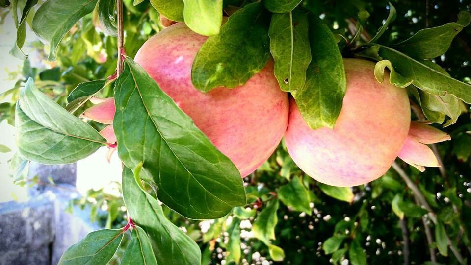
> Depth-wise, the cluster of two fruits or the green leaf at 172,150: which comes first?
Closer: the green leaf
> How far does the green leaf at 172,150 sit from the cluster of two fruits at 279,116, in centimeters?
Best guess: 6.6 centimeters.
> Work out how far point 210,109 is from the ripe pink pomegranate at 217,108. Answer in centimeters.
Around 0.4 centimeters.
> What's the camera's distance to the ripe pink pomegranate at 217,108, in centimeters?
Roughly 27.3 centimeters from the viewpoint.
> How far off is point 151,57 from point 162,180, in centimeters?
Approximately 6.5 centimeters.
> Give me the depth of point 158,180. Answer in centimeters.
Depth: 25.7 centimeters.
> is point 210,109 closer than 20 centimeters to the camera
Yes or no?
no
> How far off is point 162,180 from whoever took this picture, in centimeters?
25.7 centimeters or so.
